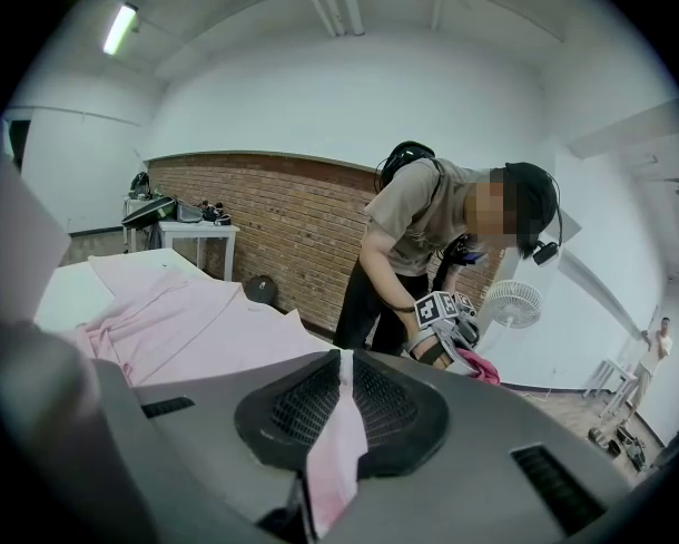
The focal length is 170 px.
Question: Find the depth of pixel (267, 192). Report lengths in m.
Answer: 1.32m

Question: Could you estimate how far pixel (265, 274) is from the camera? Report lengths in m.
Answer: 1.50m

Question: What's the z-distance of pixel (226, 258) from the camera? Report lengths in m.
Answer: 1.27m

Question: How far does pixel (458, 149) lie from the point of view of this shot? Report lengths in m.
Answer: 0.80m

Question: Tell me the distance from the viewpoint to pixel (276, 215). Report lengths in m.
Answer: 1.35m

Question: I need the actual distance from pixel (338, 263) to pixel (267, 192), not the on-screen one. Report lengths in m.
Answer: 0.88m

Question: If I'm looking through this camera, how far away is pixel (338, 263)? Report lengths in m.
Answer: 1.30m

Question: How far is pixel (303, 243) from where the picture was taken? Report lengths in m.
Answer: 1.34m

